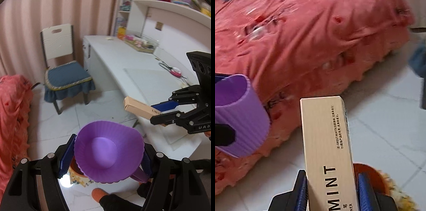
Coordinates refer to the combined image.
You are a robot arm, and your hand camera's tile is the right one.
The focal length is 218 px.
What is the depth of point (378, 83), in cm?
129.3
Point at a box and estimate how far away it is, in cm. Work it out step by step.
Pixel: (329, 167)
Opposite edges: (305, 173), (353, 168)
Span in pixels = √((353 - 305)² + (173 - 168)²) = 48 px
Real span ≈ 2.6 cm
Depth = focal length · real span / span in pixels = 218 · 2.6 / 48 = 11.8 cm
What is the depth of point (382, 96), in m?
1.227
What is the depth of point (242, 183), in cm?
112.9
